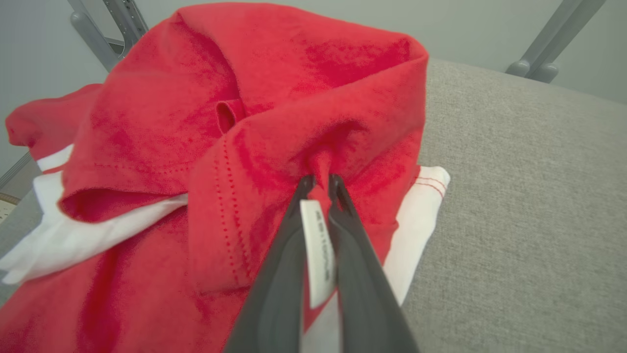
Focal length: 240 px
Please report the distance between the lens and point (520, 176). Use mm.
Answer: about 161 mm
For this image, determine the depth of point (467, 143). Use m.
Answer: about 0.177 m
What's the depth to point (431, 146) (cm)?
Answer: about 17.4 cm
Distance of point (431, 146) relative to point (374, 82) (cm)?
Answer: about 9.6 cm
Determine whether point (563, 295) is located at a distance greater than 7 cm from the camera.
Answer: yes
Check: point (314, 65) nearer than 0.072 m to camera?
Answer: no
